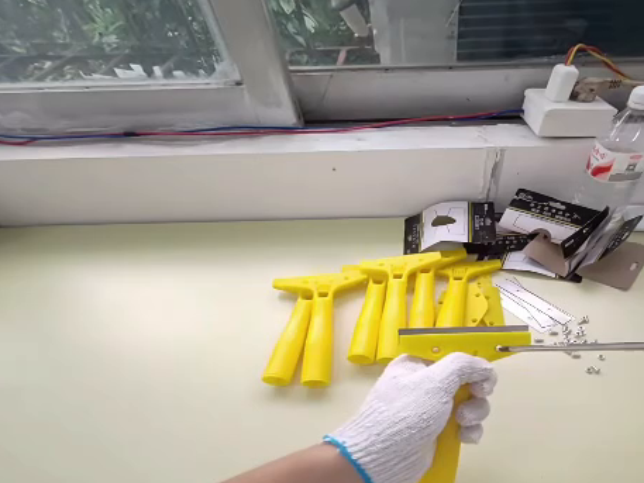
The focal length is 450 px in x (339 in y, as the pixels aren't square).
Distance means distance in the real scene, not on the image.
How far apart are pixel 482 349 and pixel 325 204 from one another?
39.1cm

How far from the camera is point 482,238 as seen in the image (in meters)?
0.532

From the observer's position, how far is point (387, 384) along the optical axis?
0.923ft

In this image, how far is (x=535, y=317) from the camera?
450 millimetres

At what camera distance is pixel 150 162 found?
2.095ft

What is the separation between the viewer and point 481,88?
60.6 centimetres

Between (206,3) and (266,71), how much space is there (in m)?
0.094

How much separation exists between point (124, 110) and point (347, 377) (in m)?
0.531

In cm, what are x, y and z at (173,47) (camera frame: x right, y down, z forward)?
(-15.8, -28.5, 62.0)

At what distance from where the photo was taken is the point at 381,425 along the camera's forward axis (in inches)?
9.81

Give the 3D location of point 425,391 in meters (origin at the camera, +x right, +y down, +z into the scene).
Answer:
(0.063, 0.123, 0.258)

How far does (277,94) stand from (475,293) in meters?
0.400

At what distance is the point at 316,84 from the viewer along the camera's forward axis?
0.642 meters

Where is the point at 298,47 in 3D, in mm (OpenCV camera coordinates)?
(-36, -580, 1189)

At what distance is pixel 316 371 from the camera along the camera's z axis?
434 millimetres

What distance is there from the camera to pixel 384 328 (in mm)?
452
